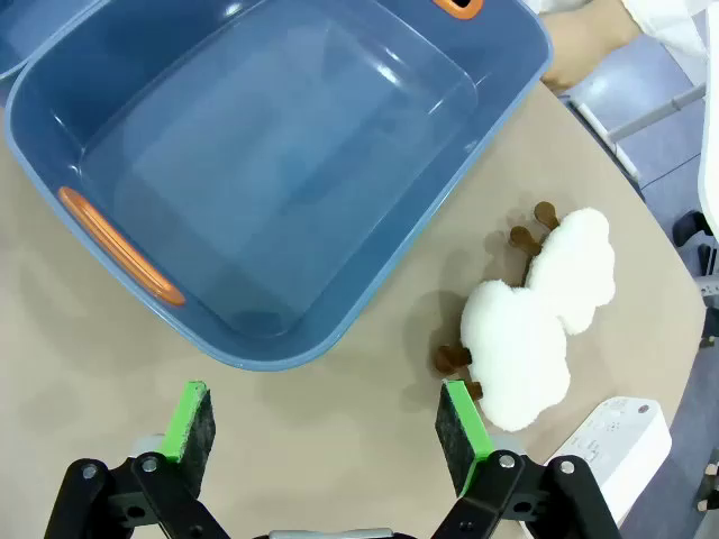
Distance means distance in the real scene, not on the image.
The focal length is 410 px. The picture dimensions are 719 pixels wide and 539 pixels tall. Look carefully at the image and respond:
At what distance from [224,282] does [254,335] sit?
0.116 feet

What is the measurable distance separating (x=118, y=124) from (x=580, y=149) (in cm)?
36.9

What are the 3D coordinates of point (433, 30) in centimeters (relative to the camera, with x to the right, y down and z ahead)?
(5.7, -19.1, 27.2)

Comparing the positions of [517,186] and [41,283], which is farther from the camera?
[517,186]

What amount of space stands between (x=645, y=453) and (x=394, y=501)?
0.186 meters

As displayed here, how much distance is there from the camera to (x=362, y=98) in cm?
26.7

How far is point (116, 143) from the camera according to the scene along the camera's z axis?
0.220 metres

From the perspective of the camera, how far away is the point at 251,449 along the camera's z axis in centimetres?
22.5

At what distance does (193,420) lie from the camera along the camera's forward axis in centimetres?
10.4

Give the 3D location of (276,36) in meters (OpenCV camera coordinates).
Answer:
(-0.061, -0.177, 0.258)

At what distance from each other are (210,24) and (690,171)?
1.976m

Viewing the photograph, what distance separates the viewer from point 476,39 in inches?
10.12

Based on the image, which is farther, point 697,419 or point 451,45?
point 697,419

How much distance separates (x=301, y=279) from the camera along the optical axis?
23.9 cm

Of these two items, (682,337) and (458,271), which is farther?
(682,337)

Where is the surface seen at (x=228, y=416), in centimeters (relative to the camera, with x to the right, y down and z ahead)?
(-7.9, 8.3, 22.5)

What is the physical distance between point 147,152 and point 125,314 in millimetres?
103

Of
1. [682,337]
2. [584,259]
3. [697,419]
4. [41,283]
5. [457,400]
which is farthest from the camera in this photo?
[697,419]

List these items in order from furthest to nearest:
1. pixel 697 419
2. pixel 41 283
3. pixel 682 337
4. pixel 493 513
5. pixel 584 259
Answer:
pixel 697 419, pixel 682 337, pixel 584 259, pixel 41 283, pixel 493 513

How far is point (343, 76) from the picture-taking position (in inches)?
10.49

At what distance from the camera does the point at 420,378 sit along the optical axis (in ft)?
0.837

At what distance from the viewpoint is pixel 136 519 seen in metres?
0.081

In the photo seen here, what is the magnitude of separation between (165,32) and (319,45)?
0.113m
